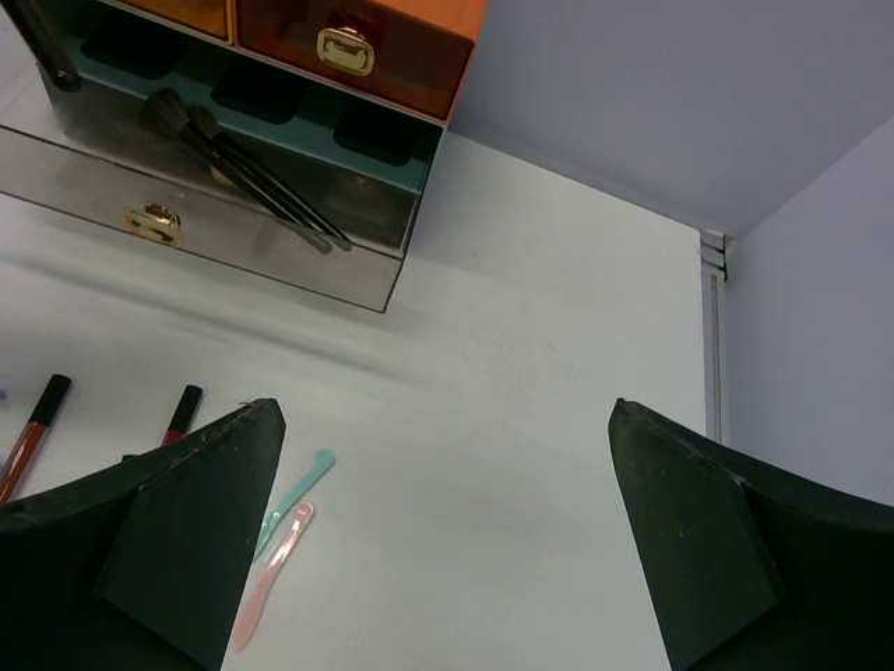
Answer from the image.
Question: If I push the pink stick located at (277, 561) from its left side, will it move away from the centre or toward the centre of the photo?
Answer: Toward the centre

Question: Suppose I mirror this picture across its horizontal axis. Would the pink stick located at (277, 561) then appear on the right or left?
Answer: Left

